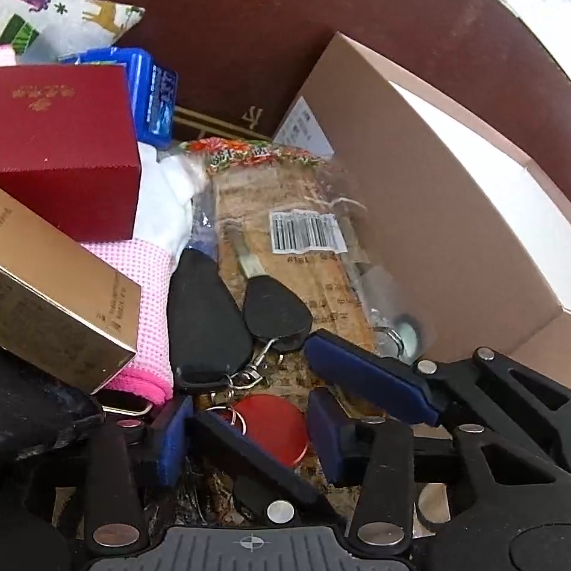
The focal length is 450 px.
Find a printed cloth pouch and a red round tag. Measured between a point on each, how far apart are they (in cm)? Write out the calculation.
Printed cloth pouch: pixel (8, 8), depth: about 17.8 cm
Red round tag: pixel (273, 429), depth: about 15.1 cm
Gap in the image plane: about 24.2 cm
Depth gap = 17.8 - 15.1 = 2.7 cm
Straight-line distance = sqrt(gap in the image plane^2 + depth gap^2) = sqrt(24.2^2 + 2.7^2) = 24.4 cm
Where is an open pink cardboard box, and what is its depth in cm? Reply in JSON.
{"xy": [502, 224], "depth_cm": 16.0}
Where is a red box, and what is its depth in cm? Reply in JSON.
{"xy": [50, 152], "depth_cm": 12.2}
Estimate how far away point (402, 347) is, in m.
0.187
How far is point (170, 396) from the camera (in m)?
0.142
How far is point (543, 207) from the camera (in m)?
0.400
